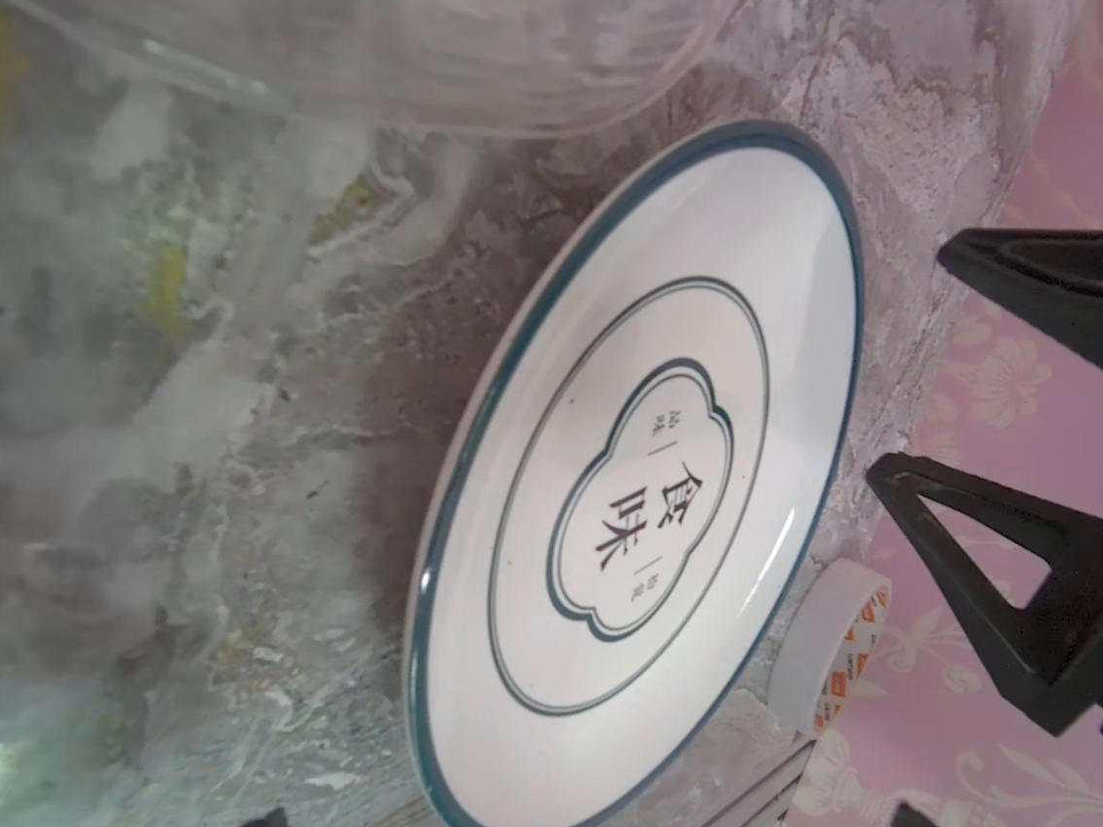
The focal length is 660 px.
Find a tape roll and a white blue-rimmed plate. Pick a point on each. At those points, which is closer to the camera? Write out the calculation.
Tape roll: at (838, 622), depth ≈ 32.7 cm
White blue-rimmed plate: at (635, 480), depth ≈ 17.3 cm
Comparison: 17.3 < 32.7
Answer: white blue-rimmed plate
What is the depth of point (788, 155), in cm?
14.8
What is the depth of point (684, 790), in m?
0.305
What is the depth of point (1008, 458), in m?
0.409
